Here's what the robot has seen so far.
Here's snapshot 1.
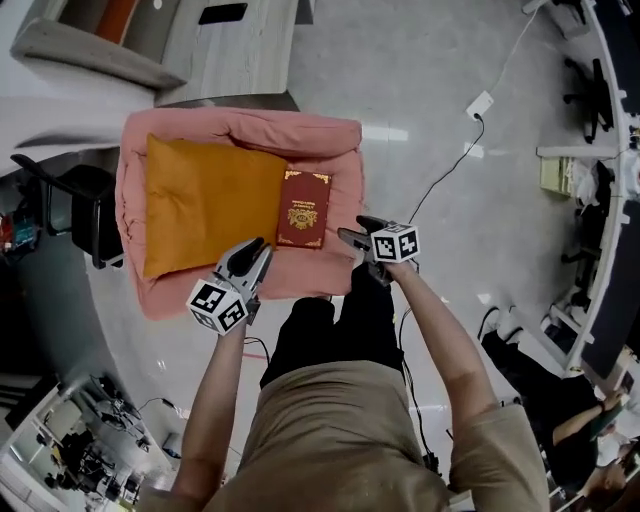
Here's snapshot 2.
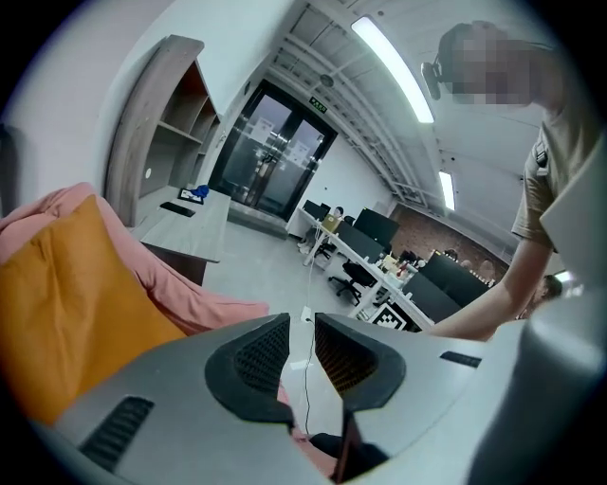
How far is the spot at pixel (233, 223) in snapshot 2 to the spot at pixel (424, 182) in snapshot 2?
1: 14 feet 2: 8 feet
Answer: 1
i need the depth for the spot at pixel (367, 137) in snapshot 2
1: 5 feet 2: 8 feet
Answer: 2
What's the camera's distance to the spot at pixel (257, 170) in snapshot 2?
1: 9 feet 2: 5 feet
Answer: 1
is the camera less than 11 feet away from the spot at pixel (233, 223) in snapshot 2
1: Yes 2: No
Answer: 1
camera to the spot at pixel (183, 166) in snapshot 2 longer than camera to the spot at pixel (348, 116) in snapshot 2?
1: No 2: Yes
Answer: 1
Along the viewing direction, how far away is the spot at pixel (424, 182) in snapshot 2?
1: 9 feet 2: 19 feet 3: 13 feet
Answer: 1
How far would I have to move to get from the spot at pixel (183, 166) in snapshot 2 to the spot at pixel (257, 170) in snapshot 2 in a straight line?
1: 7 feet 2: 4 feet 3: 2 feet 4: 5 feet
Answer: 1
